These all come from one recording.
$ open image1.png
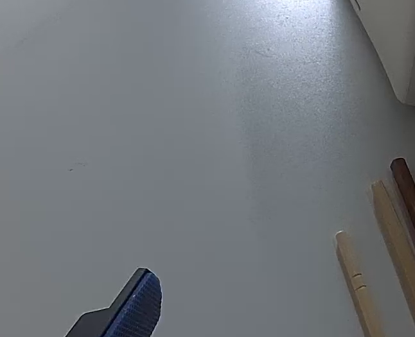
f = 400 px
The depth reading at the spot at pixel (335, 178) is 17.8 cm.
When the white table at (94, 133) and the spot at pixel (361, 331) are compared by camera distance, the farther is the white table at (94, 133).
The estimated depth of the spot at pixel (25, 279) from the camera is 17.9 cm.
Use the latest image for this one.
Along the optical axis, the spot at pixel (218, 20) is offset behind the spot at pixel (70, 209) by 8.4 cm.
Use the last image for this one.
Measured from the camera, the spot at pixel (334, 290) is 14.6 cm away.
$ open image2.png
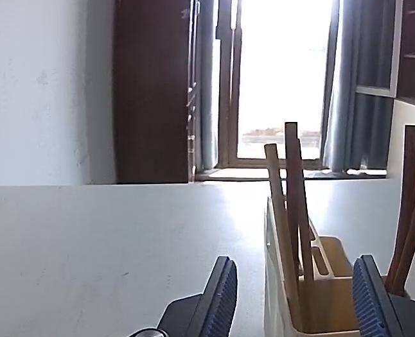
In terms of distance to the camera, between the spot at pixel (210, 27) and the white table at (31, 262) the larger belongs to the spot at pixel (210, 27).
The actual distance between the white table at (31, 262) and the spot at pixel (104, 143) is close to 162.8 cm.
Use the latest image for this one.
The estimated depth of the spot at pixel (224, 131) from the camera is 341.6 cm.
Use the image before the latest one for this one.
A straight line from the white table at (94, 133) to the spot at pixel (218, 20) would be 12.8 cm long.
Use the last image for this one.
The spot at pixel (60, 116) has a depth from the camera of 152.8 cm.
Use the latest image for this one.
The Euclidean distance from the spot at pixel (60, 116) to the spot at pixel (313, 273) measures 148.5 cm.
